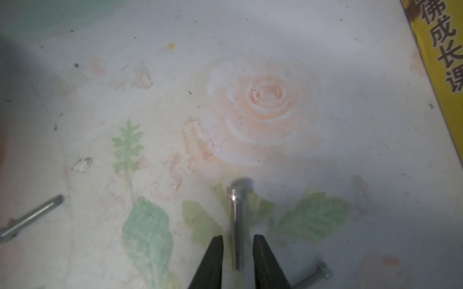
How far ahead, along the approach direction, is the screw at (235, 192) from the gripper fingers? Looks like 0.025 metres.
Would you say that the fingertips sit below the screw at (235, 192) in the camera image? Yes.
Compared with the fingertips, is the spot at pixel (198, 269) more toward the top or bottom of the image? The spot at pixel (198, 269) is closer to the bottom edge than the fingertips.
